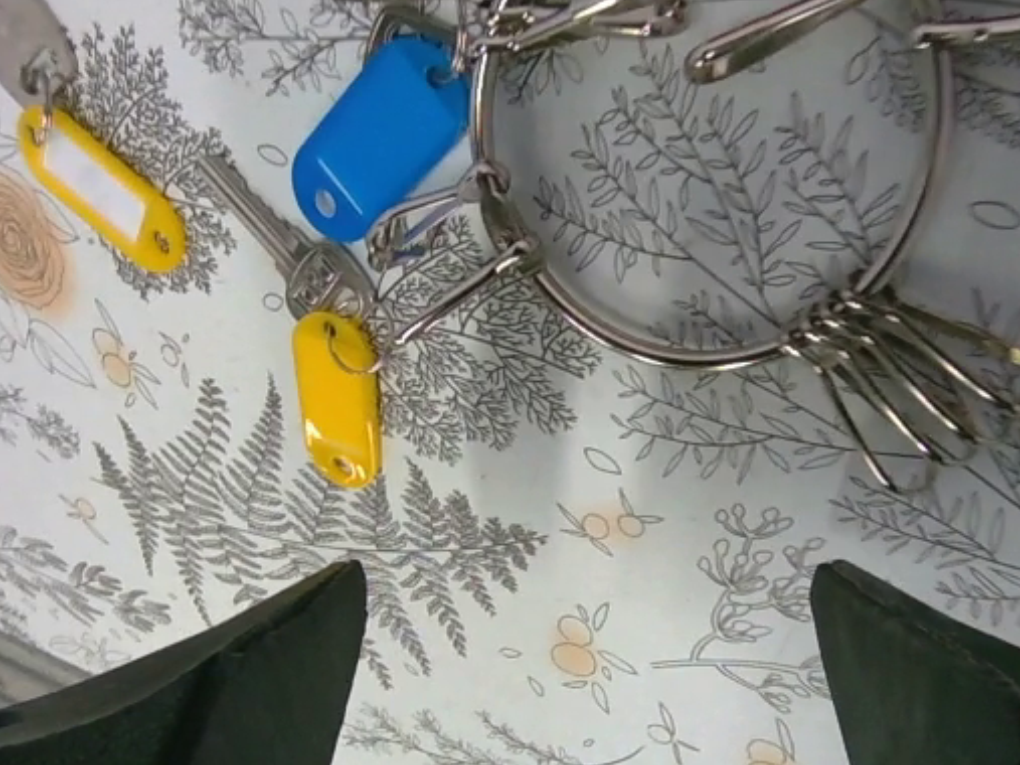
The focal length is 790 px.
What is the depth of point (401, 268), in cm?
17.4
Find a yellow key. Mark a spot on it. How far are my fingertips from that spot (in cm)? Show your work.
Where the fingertips would meet: pixel (590, 574), depth ≈ 14.9 cm
Yellow key: pixel (119, 204), depth ≈ 19.2 cm
Ahead = object depth - fingertip depth = 19.2 - 14.9 = 4.3 cm
Right of the fingertips ≈ -11.6 cm
Down from the fingertips ≈ -8.6 cm
Total distance = √(ahead² + right² + down²) = √(4.3² + (-11.6)² + (-8.6)²) = 15.1 cm
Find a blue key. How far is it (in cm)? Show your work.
Location: (397, 119)
Opposite edges: (339, 101), (424, 178)
Span in pixels = √((424 - 339)² + (178 - 101)²) = 115 px
Physical span ≈ 2.2 cm
Depth = focal length · physical span / span in pixels = 790 · 2.2 / 115 = 15.1 cm
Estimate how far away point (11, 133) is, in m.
0.200
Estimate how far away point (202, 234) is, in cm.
19.1
